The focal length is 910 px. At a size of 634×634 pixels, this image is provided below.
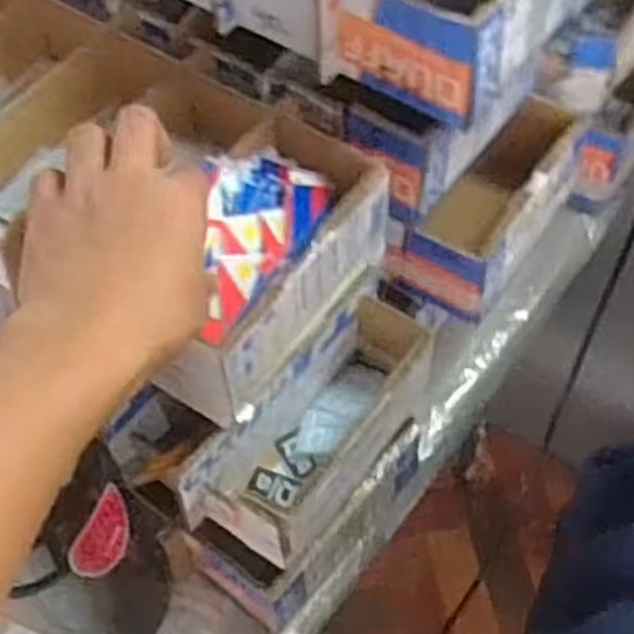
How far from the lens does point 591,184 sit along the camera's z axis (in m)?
0.772

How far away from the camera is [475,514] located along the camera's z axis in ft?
4.734

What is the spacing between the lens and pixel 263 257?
0.515 m

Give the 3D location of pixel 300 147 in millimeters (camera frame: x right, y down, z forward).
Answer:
(-9, -100, 546)

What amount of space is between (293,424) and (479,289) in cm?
15.6

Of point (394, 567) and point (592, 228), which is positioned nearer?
point (592, 228)

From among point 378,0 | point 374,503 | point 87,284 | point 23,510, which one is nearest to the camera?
point 23,510

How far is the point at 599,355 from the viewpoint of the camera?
1.234 meters

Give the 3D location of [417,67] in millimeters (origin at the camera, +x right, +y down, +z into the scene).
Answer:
(56, -137, 506)

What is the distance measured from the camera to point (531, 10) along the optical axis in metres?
0.511

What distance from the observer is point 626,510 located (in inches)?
20.42

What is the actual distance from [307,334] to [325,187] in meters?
0.087

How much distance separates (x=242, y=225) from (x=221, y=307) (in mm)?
47

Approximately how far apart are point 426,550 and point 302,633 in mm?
827

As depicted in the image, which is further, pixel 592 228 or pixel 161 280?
pixel 592 228

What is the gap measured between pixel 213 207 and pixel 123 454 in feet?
0.531

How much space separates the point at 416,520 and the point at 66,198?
108.7 centimetres

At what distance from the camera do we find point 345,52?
1.743 feet

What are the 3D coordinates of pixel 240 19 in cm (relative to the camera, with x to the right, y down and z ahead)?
(-4.7, -18.3, 57.4)

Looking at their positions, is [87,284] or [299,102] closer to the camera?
[87,284]

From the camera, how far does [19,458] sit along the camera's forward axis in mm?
323

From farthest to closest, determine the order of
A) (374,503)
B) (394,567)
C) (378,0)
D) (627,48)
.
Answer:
(394,567), (627,48), (374,503), (378,0)

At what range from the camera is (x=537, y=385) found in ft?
4.469
